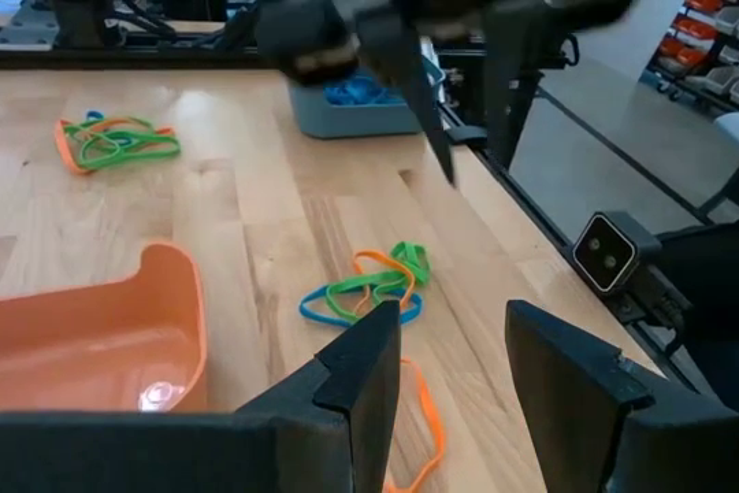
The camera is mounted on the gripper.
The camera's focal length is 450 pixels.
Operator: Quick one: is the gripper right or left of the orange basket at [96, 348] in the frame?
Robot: right
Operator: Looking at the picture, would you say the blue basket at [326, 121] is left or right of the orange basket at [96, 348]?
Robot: right
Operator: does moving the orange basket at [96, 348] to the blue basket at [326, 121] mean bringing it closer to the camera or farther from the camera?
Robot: farther
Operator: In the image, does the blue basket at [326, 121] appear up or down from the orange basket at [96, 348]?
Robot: up
